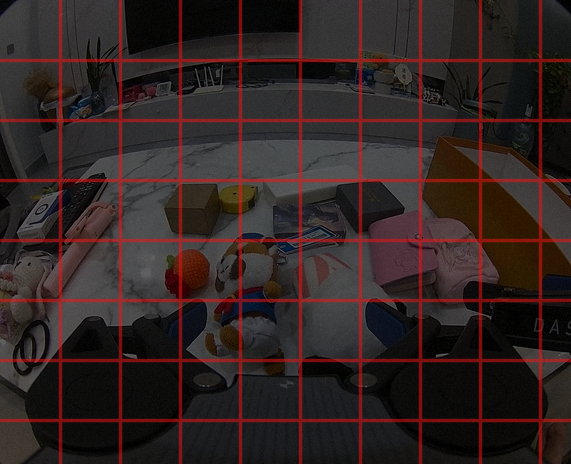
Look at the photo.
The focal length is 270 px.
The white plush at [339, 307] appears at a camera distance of 19.5 cm.
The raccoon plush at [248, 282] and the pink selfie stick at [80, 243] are 28.0 cm apart.
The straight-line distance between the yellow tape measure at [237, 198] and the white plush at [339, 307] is 24.4 cm.
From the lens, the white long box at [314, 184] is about 39.0 cm away.
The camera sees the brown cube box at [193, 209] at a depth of 32.4 cm.
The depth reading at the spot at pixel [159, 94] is 161.1 cm.
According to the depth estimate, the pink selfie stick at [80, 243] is 30.6 cm from the camera.
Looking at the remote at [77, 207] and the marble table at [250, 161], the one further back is the marble table.
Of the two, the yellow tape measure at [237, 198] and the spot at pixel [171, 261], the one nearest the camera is the spot at pixel [171, 261].
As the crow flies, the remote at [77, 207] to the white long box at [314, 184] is 41.3 cm.
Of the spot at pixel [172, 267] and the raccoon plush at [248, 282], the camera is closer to the raccoon plush at [248, 282].
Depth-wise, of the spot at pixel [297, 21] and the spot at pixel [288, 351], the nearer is the spot at pixel [288, 351].
